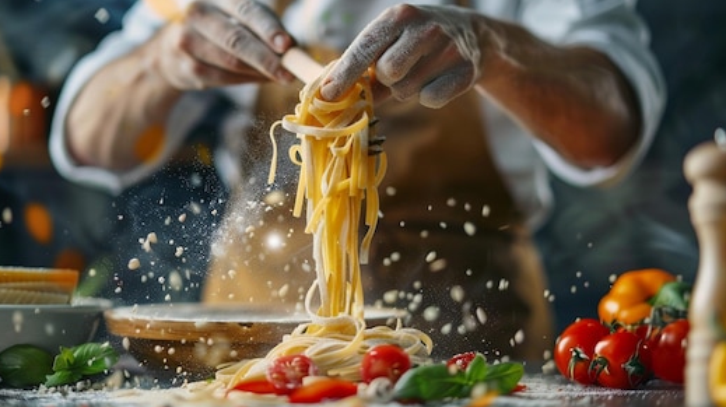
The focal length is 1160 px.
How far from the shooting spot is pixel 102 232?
13.8ft

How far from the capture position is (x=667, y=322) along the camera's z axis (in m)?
2.14

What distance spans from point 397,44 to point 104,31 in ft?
7.48

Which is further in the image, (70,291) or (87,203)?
(87,203)

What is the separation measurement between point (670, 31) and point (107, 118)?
6.32 ft

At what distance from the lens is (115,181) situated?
408 centimetres

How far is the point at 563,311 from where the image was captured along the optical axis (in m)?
3.87

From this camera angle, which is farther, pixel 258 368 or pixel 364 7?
pixel 364 7

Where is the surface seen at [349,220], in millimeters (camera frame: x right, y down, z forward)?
(-28, 33, 2301)

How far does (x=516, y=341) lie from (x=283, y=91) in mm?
1114

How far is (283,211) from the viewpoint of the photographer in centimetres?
308

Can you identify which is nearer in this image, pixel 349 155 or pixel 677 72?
pixel 349 155

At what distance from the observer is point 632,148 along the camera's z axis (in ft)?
12.8

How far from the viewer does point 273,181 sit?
2323mm

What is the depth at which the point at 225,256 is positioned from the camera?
130 inches

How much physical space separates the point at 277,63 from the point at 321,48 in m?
1.17

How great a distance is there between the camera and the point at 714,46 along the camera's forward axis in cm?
397

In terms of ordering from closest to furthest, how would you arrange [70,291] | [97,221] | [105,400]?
[105,400]
[70,291]
[97,221]

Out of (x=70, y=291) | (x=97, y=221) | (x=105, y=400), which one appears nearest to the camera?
(x=105, y=400)

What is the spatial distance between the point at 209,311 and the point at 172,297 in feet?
4.98

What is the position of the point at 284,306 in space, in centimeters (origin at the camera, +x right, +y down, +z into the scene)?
(-17, 23, 259)

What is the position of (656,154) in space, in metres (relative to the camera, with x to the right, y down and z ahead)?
(1.00, -0.17, 3.94)

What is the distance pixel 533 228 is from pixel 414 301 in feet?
2.86
